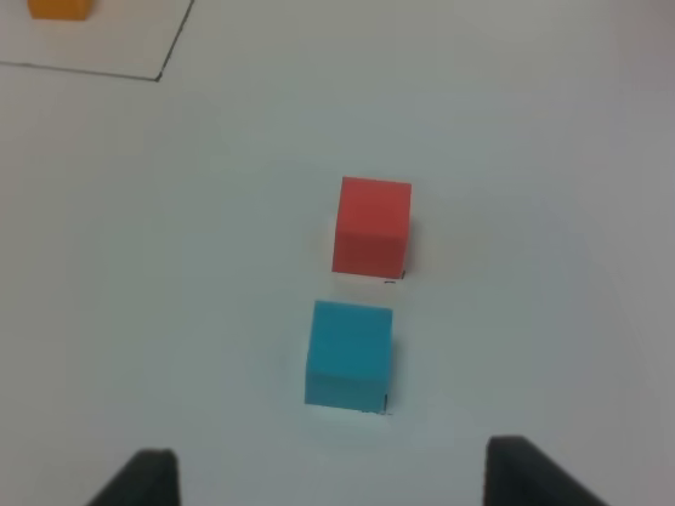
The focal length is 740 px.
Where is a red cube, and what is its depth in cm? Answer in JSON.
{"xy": [373, 227], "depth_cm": 41.0}
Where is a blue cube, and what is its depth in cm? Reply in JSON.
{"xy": [349, 354], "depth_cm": 36.8}
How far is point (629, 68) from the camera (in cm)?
56.0
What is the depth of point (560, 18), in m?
0.592
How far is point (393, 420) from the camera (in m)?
0.391
